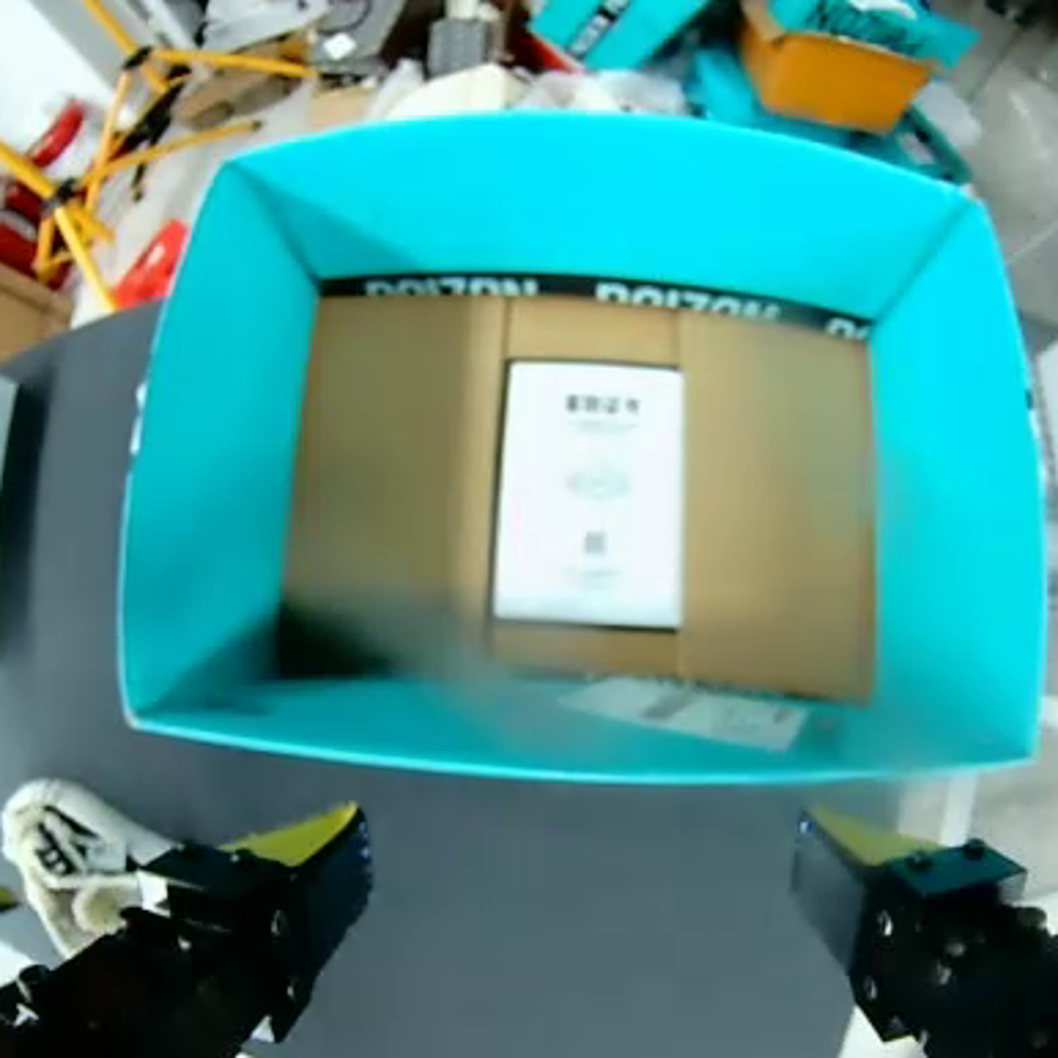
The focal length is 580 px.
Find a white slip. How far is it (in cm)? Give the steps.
Pixel: (590, 491)
Endpoints: (496, 489), (679, 498)
Span in pixels = √((679 − 496)² + (498 − 489)²) = 183 px
True span ≈ 11.2 cm
Distance from the camera = focal length × true span / span in pixels = 580 × 11.2 / 183 = 35.5 cm
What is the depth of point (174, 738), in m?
0.347
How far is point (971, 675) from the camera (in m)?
0.246
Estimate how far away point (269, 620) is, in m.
0.326
